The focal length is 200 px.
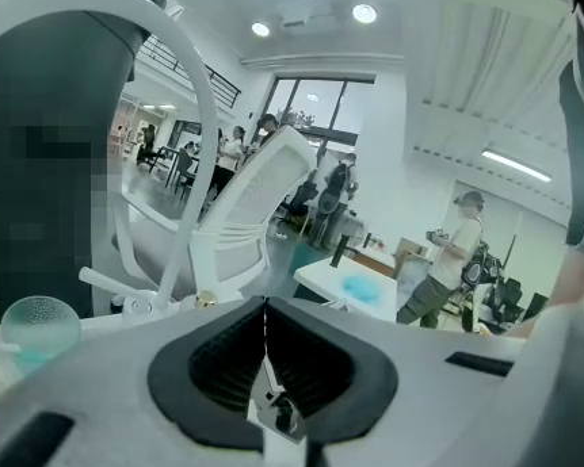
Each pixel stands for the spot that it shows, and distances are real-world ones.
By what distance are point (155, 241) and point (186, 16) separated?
22.204 feet

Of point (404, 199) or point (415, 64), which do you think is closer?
point (415, 64)

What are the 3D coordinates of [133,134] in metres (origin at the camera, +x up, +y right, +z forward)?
(2.504, -4.171, 3.993)

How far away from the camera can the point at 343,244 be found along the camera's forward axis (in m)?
1.089

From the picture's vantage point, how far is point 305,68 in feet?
16.389

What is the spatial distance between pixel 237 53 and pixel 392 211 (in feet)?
22.660

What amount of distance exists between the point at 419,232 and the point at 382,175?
4.892 ft

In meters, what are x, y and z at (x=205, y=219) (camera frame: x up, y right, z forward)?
(0.029, -0.210, 0.467)

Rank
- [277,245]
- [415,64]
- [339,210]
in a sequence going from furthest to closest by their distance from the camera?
1. [339,210]
2. [277,245]
3. [415,64]

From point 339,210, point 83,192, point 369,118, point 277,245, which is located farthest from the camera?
point 369,118

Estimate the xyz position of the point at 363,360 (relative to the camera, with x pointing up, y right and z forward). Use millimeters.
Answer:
(-42, 24, 63)

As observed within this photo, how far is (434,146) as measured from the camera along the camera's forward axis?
3645mm

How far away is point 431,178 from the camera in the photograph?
4034 millimetres

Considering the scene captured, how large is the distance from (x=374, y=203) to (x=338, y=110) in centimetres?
290.8

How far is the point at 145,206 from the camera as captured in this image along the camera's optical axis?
46.0 cm

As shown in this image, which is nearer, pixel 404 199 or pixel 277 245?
pixel 277 245

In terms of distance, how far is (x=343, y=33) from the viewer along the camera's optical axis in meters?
3.678

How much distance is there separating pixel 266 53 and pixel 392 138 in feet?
15.994

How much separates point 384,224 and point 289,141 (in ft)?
14.804

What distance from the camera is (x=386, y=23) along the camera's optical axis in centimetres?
293.1

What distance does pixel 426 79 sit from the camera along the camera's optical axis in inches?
66.76

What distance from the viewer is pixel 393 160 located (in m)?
4.325

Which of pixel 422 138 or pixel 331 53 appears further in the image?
pixel 331 53
